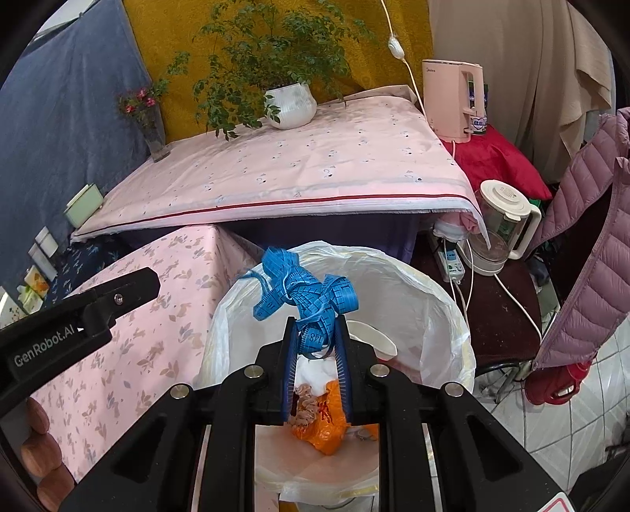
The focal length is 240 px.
depth of point (256, 79):
0.579 metres
point (315, 308) camera depth:
0.113 metres
est. distance point (315, 308) to point (256, 79):
0.776 metres
depth reading for point (273, 399):
0.067 metres
point (358, 117) depth estimate:
0.612 metres
farther from viewpoint point (352, 392) vs point (343, 204):
Point (343, 204)
point (161, 82) depth (from camera):
0.717 metres
